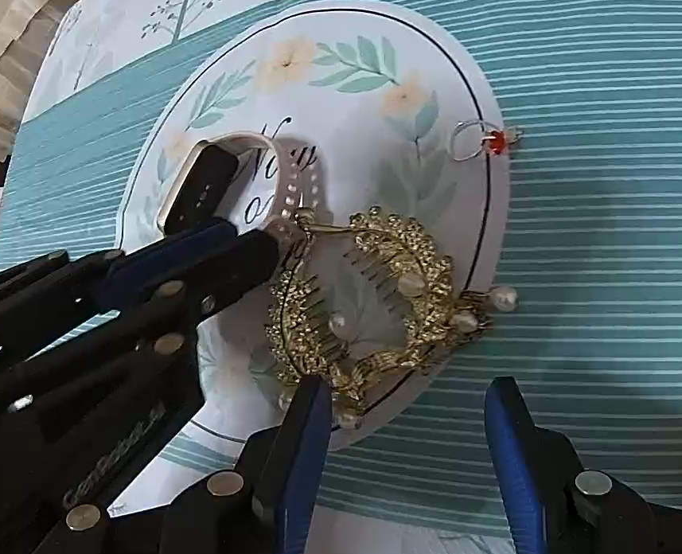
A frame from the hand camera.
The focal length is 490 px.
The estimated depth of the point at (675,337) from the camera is 11.7 centimetres.
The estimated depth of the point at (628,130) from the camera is 13.4 centimetres.
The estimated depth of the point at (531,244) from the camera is 14.4 centimetres.
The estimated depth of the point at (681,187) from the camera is 12.2 centimetres.
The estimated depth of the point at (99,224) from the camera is 26.6 centimetres.
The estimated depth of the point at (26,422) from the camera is 7.9 centimetres.
